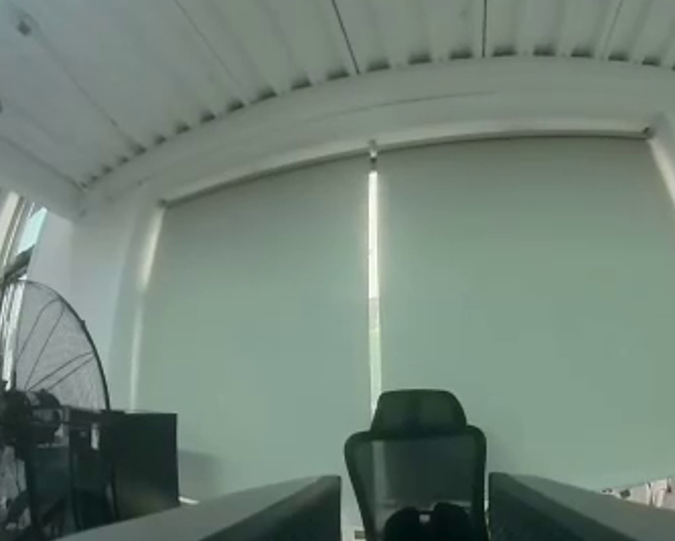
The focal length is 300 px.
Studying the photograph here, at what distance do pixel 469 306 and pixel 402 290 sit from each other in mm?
366

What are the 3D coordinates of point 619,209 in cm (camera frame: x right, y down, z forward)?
(157.5, -43.8, 131.0)

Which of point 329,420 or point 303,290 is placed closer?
point 329,420

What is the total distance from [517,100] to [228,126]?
1.959 metres

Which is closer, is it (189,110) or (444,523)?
(444,523)

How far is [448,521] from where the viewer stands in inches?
33.36

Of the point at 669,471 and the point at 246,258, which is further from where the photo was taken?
the point at 246,258

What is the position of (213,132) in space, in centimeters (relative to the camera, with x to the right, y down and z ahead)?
(-94.0, -102.9, 229.2)

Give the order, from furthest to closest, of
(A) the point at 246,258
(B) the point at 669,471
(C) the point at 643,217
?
1. (A) the point at 246,258
2. (C) the point at 643,217
3. (B) the point at 669,471

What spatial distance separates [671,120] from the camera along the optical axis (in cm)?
116.2

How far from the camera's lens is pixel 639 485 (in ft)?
2.508

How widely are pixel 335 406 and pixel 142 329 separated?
5.627 feet

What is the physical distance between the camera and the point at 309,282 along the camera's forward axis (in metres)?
1.837

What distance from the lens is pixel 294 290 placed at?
73.01 inches

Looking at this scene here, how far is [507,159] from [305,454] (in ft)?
6.871

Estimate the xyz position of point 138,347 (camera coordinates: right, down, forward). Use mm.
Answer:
(-1557, 527, 2249)

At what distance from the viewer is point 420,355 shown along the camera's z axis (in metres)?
1.441

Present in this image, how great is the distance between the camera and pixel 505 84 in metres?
1.602

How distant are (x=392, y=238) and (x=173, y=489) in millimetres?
1835

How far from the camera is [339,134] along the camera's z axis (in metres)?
2.029

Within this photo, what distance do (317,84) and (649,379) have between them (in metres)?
2.681

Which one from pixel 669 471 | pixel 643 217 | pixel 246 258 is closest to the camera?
pixel 669 471

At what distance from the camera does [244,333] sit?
74.37 inches
